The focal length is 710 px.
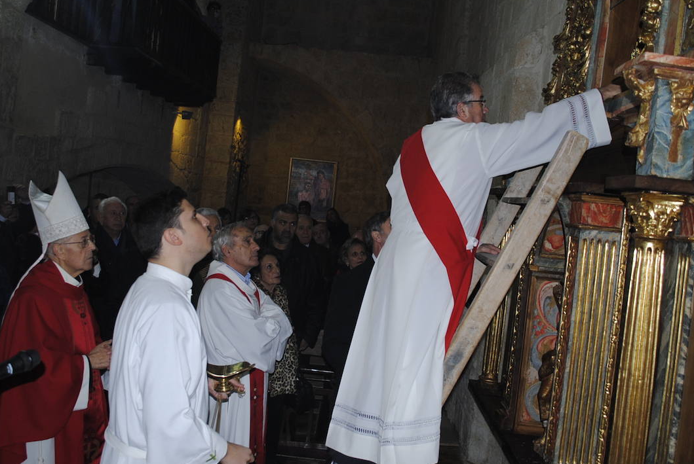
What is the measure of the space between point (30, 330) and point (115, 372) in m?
0.83

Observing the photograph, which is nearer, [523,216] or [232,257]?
[523,216]

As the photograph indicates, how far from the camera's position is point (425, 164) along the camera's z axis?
101 inches

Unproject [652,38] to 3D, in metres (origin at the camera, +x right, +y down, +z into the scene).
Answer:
(1.08, -0.68, 2.50)

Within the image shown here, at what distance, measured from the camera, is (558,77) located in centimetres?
363

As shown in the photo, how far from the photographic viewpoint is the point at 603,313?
2.66 metres

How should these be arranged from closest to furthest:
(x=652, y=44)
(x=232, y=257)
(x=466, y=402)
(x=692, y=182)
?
(x=692, y=182), (x=652, y=44), (x=232, y=257), (x=466, y=402)

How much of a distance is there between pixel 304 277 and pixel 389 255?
3.23 meters

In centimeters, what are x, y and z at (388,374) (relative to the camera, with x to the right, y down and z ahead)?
(14, 49, 244)

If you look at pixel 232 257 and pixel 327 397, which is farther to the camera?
pixel 327 397

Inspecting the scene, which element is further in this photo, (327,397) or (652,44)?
(327,397)

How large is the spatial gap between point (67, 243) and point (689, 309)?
98.5 inches

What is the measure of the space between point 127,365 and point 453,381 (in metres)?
1.06

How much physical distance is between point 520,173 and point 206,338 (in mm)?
1711

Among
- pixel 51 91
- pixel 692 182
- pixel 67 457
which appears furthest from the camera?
pixel 51 91

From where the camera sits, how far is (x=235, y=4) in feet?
42.1

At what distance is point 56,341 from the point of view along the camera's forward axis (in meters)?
3.01

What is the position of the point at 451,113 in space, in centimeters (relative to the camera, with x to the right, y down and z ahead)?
(40, -46, 271)

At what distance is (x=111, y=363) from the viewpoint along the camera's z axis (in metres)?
2.35

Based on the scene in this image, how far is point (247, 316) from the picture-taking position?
3492mm

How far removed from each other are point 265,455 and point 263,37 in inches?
490

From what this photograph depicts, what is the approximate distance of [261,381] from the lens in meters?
3.77

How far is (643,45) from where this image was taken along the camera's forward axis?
8.35 ft
